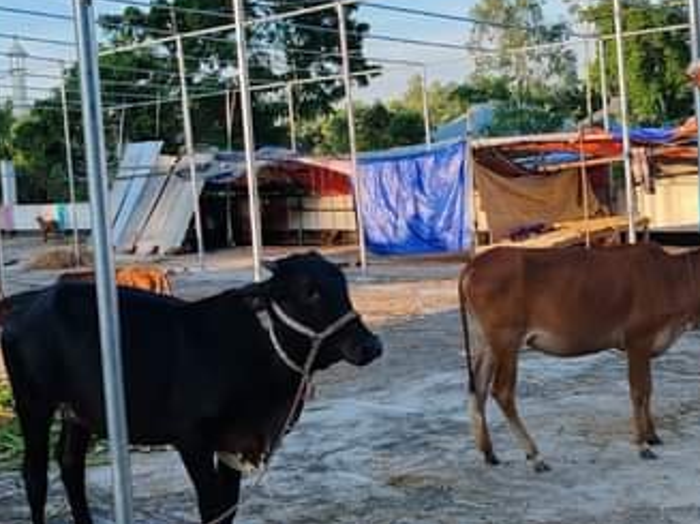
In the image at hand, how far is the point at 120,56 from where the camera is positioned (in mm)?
27291

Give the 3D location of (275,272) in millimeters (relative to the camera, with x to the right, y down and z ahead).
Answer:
(-301, 40, 4575)

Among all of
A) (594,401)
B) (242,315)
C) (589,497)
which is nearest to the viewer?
(242,315)

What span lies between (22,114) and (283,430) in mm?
34455

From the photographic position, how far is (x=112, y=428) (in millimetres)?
3776

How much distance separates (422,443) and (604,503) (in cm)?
158

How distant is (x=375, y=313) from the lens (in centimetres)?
1297

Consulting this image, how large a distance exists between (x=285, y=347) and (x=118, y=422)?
867 mm

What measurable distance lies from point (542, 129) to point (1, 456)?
22466mm

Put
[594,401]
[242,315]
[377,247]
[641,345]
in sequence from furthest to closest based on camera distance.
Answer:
1. [377,247]
2. [594,401]
3. [641,345]
4. [242,315]

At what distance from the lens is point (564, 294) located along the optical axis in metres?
6.76

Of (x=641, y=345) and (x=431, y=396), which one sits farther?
(x=431, y=396)

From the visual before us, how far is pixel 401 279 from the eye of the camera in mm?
16700

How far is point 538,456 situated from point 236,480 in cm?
231

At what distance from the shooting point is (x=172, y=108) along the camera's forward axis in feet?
108

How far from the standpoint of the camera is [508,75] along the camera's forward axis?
41658 millimetres

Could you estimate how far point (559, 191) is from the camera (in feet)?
65.6

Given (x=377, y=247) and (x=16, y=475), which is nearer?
(x=16, y=475)

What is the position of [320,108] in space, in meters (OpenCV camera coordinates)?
(-0.92, -4.76, 34.60)

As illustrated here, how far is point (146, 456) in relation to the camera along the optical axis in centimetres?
714

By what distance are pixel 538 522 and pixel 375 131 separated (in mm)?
29872

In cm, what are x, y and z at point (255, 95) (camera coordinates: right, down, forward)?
(-259, -461, 3092)

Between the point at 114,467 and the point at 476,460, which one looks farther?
the point at 476,460
